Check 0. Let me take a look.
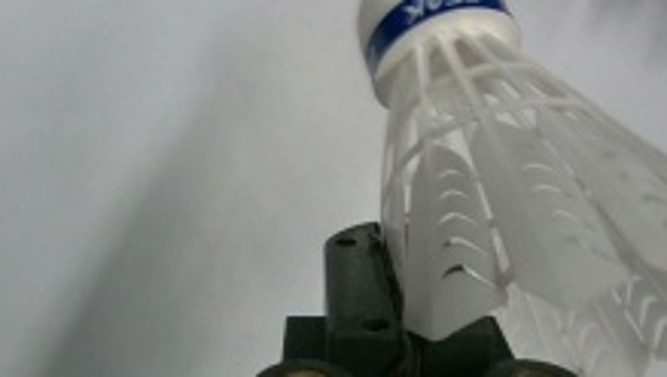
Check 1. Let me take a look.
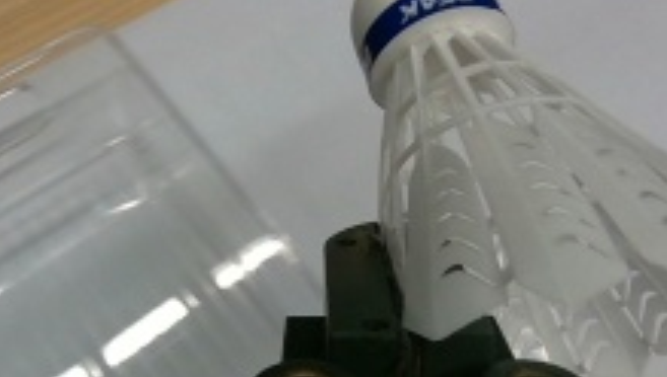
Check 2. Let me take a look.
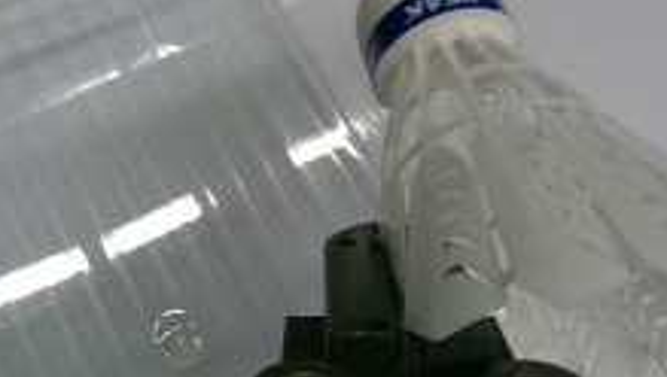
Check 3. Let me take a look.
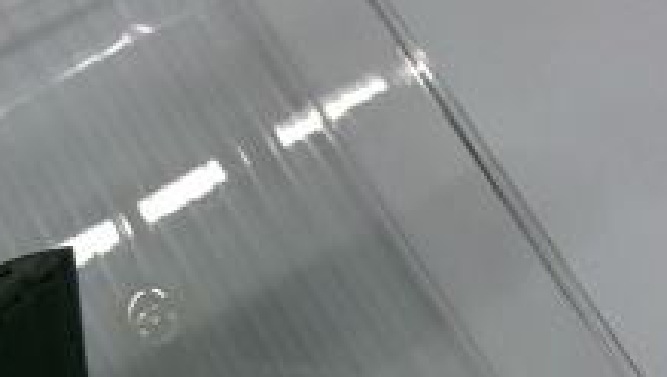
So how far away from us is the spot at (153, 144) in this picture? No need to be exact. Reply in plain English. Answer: The depth is 206 millimeters.
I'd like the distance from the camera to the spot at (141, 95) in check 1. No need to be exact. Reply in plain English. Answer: 346 millimeters, roughly.
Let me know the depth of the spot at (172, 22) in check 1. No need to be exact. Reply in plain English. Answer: Maybe 369 millimeters.
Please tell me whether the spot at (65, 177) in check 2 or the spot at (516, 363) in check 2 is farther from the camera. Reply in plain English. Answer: The spot at (65, 177) in check 2, by depth.
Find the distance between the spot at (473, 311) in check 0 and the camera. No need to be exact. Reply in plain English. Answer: 84 millimeters from the camera.
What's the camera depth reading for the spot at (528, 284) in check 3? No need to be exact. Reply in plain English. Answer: Maybe 202 millimeters.
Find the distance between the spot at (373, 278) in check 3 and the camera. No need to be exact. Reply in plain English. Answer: Approximately 199 millimeters.
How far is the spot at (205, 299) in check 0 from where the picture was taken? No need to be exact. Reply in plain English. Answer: Its depth is about 220 millimeters.
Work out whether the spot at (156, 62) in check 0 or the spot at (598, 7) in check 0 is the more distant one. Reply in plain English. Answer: The farther one is the spot at (598, 7) in check 0.
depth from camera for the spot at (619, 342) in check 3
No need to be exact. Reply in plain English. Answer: 199 millimeters from the camera.
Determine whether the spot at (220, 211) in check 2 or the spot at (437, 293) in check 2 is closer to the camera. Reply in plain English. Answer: Pretty sure it's the spot at (437, 293) in check 2.
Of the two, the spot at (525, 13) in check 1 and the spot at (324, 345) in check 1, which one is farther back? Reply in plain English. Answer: The spot at (525, 13) in check 1 is further away.
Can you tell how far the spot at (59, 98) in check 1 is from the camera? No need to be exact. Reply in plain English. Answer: Roughly 340 millimeters.
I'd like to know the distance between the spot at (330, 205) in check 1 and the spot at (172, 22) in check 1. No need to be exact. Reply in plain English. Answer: That's roughly 137 millimeters.
